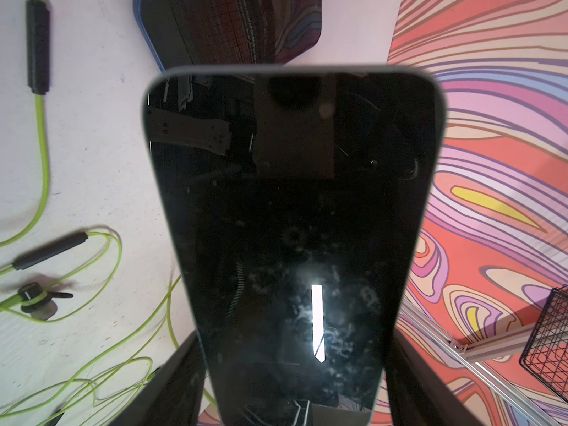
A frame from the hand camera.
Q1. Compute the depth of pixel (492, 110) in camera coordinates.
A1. 340 mm

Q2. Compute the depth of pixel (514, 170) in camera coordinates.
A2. 364 mm

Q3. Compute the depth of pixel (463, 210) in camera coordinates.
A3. 465 mm

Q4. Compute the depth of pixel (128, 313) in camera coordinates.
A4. 248 mm

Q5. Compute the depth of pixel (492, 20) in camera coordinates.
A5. 287 mm

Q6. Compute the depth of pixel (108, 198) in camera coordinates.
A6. 175 mm

